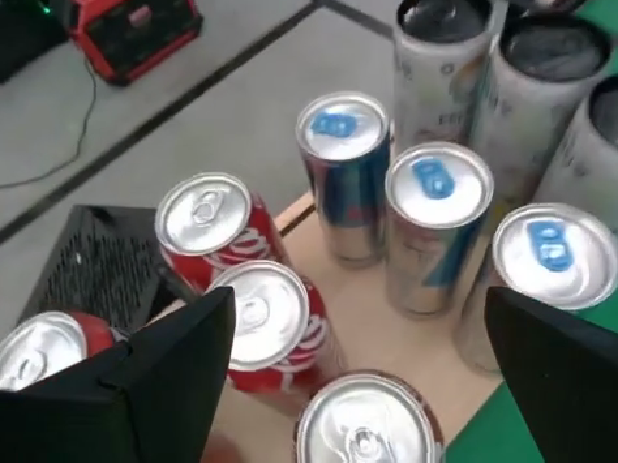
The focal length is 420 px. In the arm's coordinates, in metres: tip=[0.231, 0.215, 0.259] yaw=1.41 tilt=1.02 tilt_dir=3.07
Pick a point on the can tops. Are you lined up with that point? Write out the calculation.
Can tops: at (344, 124)
Going straight down, the gripper lands at: (376, 401)
Gap right in the picture ≈ -0.005 m
Gap up in the picture ≈ 0.138 m
Picture right, in the arm's axes = (cos(yaw), sin(yaw)) = (cos(1.41), sin(1.41)) = (0.160, 0.987)
Picture up, in the arm's axes = (-sin(yaw), cos(yaw)) = (-0.987, 0.160)
Move = gap right × picture right + gap up × picture up = -0.005 × (0.160, 0.987) + 0.138 × (-0.987, 0.160) = (-0.137, 0.017) m
New position = tip + move = (0.231, 0.215) + (-0.137, 0.017) = (0.094, 0.232) m
Length of the move = √((-0.137)² + 0.017²) = 0.138 m
Lined up (within 0.02 m)? 0.138 ≥ 0.02, so no
